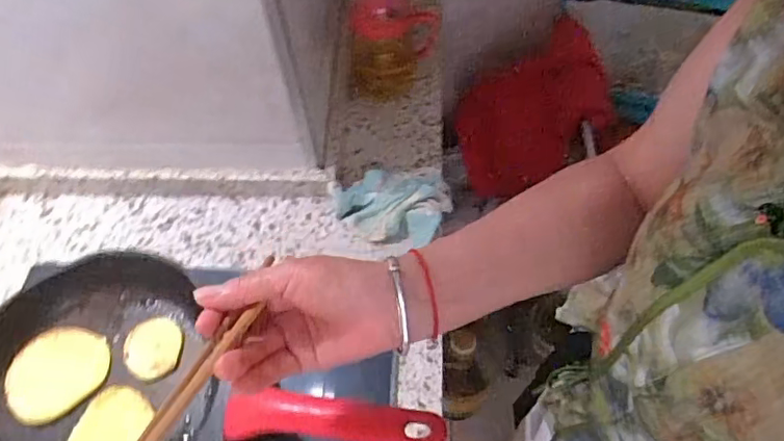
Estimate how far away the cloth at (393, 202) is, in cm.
73.3
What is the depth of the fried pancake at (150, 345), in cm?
57.0
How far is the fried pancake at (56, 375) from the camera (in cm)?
56.1
